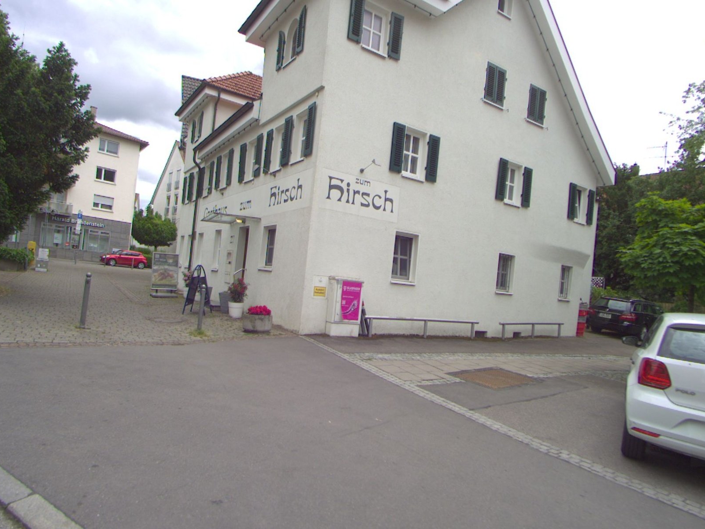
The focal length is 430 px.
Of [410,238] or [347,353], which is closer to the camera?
[347,353]

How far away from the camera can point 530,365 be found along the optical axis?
896 centimetres

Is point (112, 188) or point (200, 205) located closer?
point (200, 205)

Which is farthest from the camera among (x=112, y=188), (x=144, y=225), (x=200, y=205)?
(x=144, y=225)

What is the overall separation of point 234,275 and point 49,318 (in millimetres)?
5839

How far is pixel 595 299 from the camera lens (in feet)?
67.6

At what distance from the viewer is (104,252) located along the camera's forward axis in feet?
133

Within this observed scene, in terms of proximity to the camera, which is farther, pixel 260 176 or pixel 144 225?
pixel 144 225

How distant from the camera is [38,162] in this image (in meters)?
8.79

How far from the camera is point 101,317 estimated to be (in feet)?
28.6

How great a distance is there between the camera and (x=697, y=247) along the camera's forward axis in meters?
7.52

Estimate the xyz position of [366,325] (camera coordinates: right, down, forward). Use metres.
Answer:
(0.32, 1.36, 10.12)

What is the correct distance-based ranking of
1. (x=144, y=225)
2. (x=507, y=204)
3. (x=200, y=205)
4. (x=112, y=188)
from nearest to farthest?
1. (x=507, y=204)
2. (x=200, y=205)
3. (x=112, y=188)
4. (x=144, y=225)

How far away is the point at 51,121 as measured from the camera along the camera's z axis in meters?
8.79

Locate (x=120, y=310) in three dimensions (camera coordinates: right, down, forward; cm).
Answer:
(-556, 106, 1016)

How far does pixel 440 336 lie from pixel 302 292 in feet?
13.4

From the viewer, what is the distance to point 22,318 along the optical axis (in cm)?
719

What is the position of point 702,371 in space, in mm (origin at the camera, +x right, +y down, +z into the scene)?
(3022, 890, 3857)

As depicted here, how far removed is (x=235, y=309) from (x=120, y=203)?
36.4 meters

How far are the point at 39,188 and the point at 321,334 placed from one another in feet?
22.6

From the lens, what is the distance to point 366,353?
8122mm

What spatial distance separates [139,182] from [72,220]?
23.4 ft

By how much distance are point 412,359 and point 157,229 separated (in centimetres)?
4227
